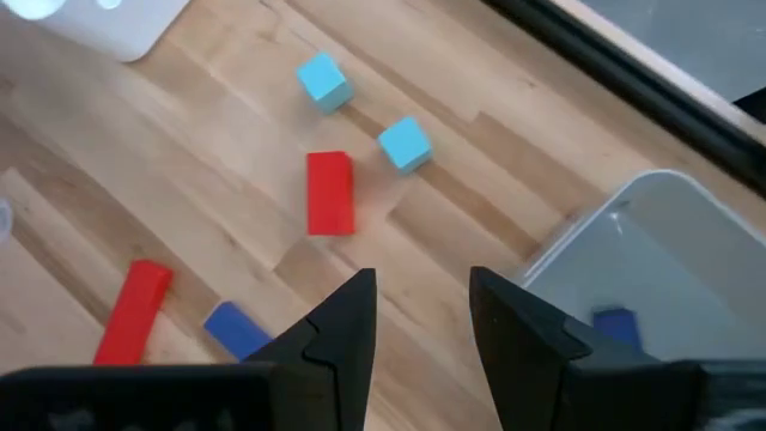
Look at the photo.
If the image were flipped only top to bottom, which side of the red block at (147, 281) would the small teal block at (323, 79) be on, right or left?
right

Shove the small teal block at (323, 79) away from the red block at (147, 281): does it go right or left in this picture?
right

